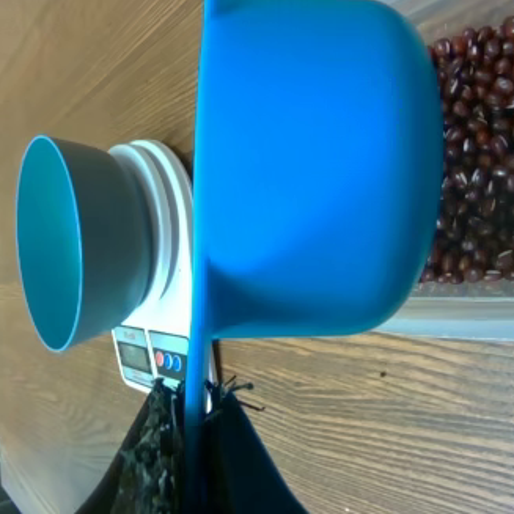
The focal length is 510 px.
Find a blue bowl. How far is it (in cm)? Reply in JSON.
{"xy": [82, 233], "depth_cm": 32.6}
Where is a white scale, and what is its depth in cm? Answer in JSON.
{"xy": [153, 334], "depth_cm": 43.2}
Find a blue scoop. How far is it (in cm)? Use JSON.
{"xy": [316, 168], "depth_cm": 8.9}
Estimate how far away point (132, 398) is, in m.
0.516
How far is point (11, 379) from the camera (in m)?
0.943
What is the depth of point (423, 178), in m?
0.091
